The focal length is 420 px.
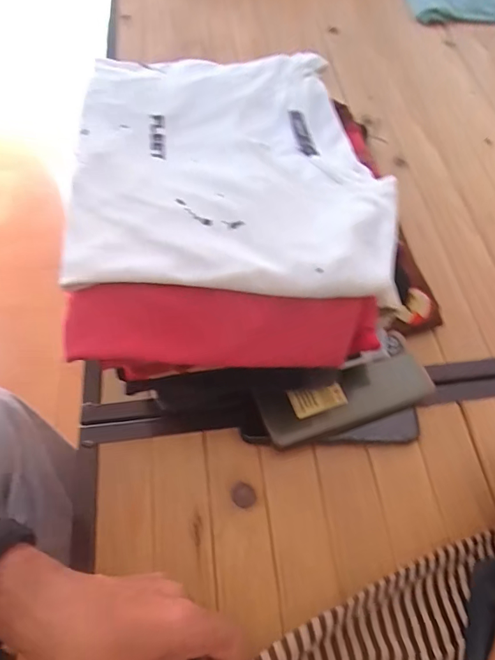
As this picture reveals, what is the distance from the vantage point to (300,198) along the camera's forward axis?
33.5 centimetres

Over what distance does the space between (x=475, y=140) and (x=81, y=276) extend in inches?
23.08

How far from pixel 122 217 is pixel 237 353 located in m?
0.133

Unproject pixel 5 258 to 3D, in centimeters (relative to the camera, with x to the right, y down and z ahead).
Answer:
(-53.5, -15.7, 93.5)

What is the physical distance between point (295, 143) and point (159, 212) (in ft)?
0.484

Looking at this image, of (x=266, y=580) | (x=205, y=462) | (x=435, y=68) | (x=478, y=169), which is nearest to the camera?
(x=266, y=580)

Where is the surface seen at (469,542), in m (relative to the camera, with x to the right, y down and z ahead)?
(0.182, 0.174, 0.348)

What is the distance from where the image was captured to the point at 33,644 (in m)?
0.227

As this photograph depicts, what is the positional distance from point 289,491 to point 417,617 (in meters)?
0.131

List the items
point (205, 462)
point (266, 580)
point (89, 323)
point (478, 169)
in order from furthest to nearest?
1. point (478, 169)
2. point (205, 462)
3. point (266, 580)
4. point (89, 323)

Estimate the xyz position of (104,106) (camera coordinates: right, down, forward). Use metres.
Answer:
(-0.137, -0.214, 0.405)

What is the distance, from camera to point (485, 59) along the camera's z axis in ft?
2.281

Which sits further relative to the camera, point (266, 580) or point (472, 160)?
point (472, 160)

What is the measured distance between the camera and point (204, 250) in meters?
0.302

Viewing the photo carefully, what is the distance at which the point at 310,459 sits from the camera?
384 mm

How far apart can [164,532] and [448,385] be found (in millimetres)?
299

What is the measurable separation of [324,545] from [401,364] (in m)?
0.179

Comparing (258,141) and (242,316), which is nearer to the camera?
(242,316)

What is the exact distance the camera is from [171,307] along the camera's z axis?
29.2cm

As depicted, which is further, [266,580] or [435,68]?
[435,68]

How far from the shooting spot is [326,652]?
1.022ft

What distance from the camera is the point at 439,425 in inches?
15.62

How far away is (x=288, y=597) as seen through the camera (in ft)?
1.109
